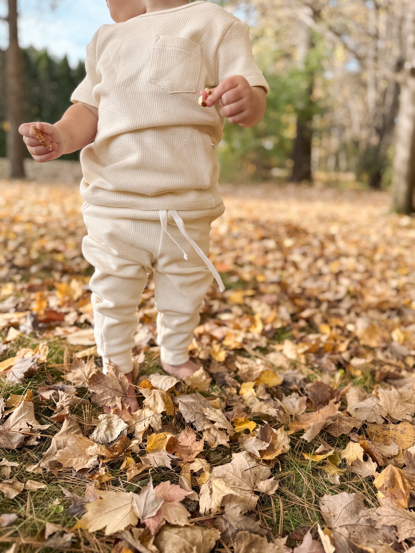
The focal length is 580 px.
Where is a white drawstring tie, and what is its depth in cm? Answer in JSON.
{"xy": [190, 241], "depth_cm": 101.5}
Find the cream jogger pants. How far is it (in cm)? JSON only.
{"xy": [130, 267], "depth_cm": 103.1}
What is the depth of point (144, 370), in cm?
119.3
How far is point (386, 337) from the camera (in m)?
1.472
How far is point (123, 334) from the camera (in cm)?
107.4
